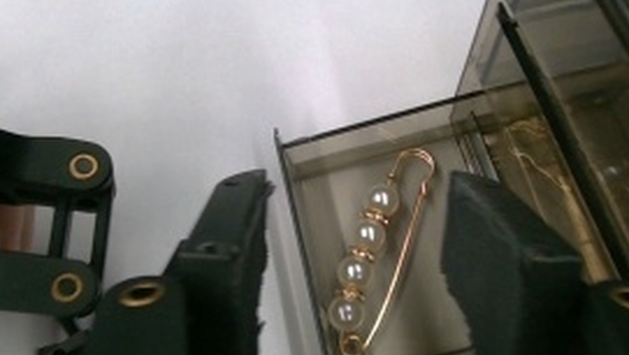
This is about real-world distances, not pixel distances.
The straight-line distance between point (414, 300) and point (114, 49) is seventeen centimetres.
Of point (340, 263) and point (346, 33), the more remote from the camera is point (346, 33).
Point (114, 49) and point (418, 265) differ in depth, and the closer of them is point (418, 265).
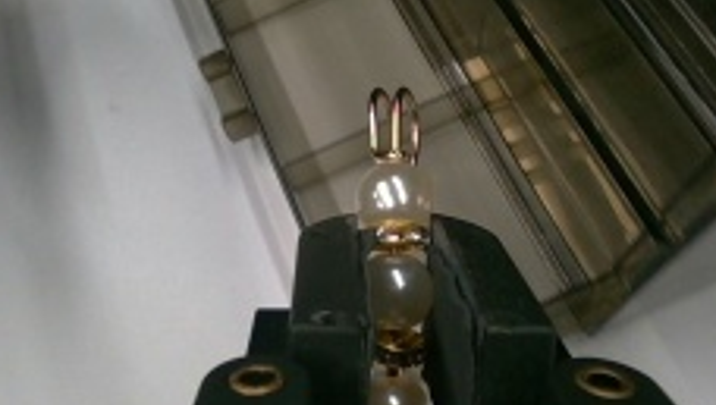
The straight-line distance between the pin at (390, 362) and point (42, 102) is twenty-two centimetres.
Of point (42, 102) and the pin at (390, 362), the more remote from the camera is point (42, 102).
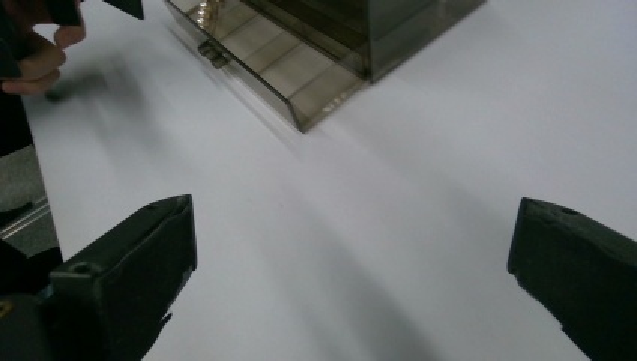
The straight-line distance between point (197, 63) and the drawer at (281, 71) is nine centimetres.
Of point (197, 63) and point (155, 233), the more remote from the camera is point (197, 63).
